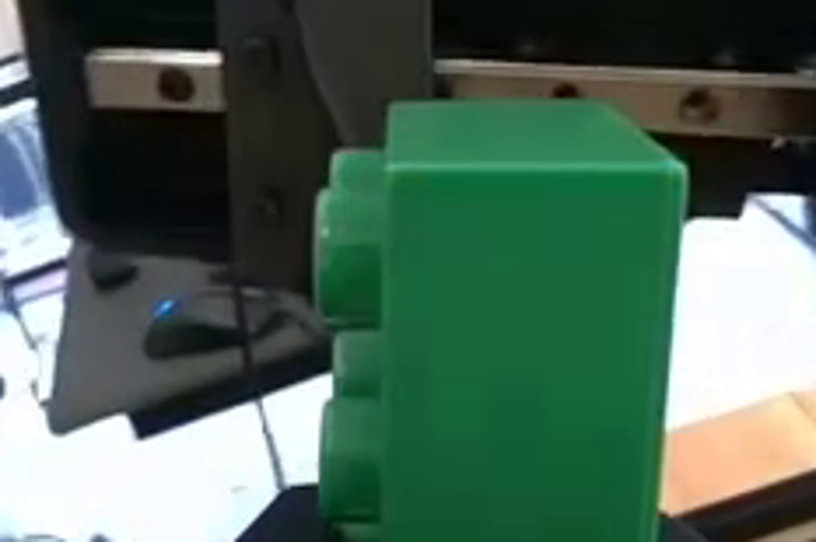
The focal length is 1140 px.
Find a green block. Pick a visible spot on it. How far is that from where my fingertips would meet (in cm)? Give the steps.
Where the fingertips would meet: pixel (450, 530), depth ≈ 10.9 cm
Green block: pixel (502, 236), depth ≈ 7.6 cm
Forward = object depth − fingertip depth = 7.6 − 10.9 = -3.3 cm
Right of the fingertips ≈ 0.0 cm
Down from the fingertips ≈ -2.5 cm
Total distance = √(forward² + right² + down²) = √((-3.3)² + 0.0² + (-2.5)²) = 4.1 cm
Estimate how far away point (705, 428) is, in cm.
74.7
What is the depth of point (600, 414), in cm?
7.8
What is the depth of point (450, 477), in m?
0.080
